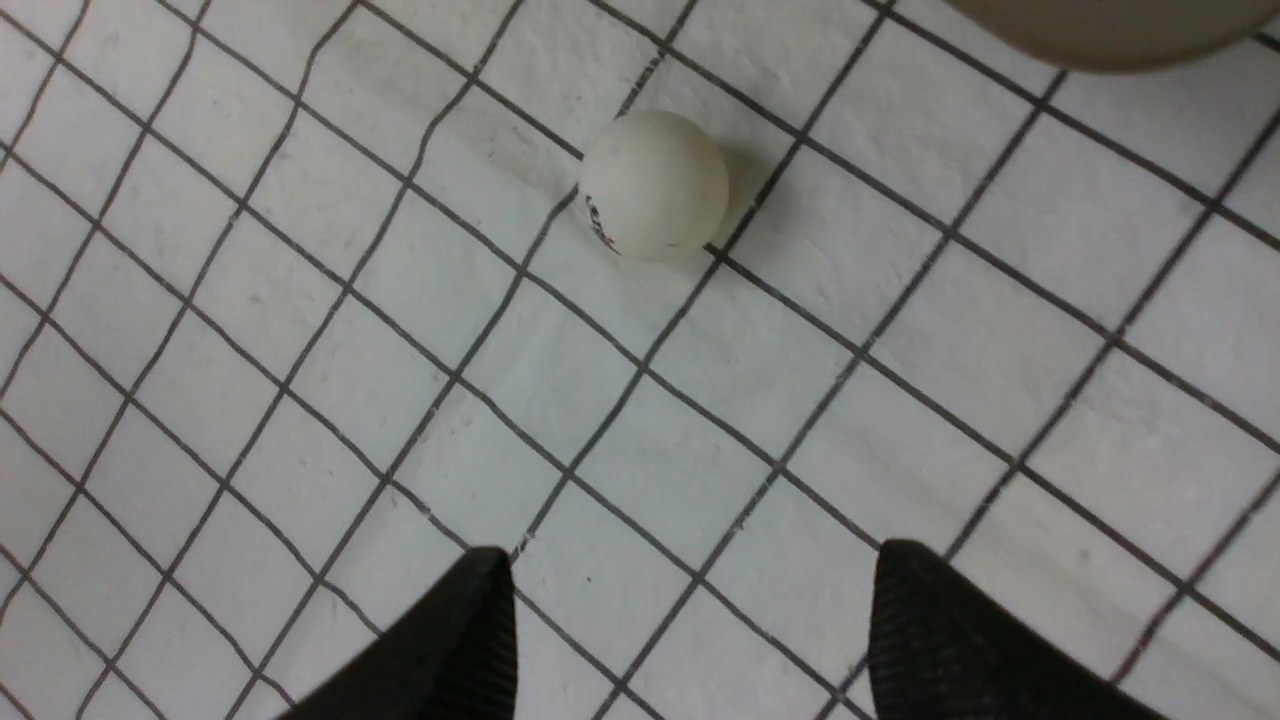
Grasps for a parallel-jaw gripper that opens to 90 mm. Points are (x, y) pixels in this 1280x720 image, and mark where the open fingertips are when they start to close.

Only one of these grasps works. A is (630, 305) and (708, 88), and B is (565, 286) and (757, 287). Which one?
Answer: A

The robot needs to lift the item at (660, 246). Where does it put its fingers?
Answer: [[600, 285], [737, 106]]

